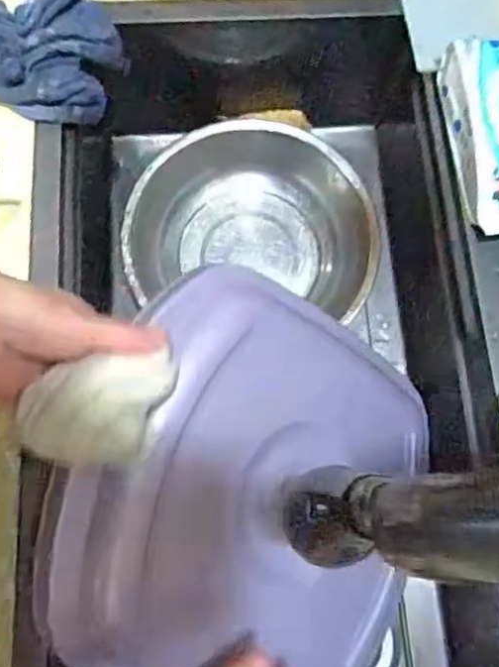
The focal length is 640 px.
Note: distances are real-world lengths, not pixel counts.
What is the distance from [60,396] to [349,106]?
55.7 cm

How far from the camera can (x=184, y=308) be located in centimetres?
51.5

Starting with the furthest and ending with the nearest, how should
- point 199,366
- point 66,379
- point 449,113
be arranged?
1. point 449,113
2. point 199,366
3. point 66,379

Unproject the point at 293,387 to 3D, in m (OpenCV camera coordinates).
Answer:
(0.038, 0.046, 0.565)

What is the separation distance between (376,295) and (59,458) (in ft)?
1.511

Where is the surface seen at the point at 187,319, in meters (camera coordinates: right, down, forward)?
(-0.050, -0.012, 0.515)

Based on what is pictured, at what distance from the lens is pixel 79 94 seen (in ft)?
1.874

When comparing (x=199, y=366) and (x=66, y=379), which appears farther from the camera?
(x=199, y=366)

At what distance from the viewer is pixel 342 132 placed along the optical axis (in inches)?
32.15

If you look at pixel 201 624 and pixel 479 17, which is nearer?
pixel 201 624

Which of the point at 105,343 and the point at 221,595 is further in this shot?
the point at 221,595

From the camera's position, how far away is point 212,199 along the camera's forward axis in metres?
0.784

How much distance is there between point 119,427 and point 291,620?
268 millimetres

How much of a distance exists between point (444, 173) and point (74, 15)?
0.381 m

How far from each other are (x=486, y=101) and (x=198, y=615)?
48.9cm

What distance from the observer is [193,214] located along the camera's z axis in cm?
79.1

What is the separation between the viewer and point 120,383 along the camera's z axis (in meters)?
0.424

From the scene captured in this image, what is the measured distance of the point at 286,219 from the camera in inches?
30.89

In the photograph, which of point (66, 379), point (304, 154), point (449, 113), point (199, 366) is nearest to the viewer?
point (66, 379)

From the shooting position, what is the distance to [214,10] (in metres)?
0.608

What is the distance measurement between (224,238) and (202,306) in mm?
297

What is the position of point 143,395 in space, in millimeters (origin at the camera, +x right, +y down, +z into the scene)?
(-69, 40, 422)

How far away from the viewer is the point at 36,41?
1.841 ft
